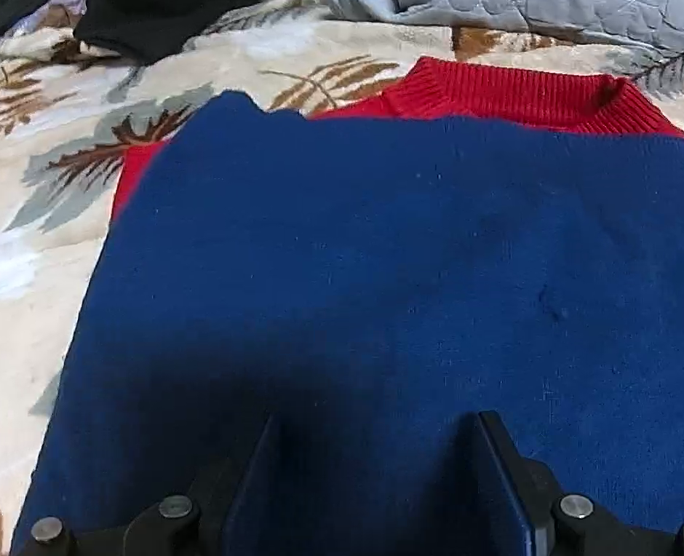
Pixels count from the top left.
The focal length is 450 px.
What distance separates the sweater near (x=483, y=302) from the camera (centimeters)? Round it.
14
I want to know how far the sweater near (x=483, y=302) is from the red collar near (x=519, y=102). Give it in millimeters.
157
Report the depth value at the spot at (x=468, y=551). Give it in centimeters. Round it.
9
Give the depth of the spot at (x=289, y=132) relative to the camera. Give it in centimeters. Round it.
21
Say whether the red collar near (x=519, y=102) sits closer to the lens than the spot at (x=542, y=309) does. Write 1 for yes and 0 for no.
0
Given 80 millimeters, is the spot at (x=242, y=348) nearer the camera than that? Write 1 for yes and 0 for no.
0
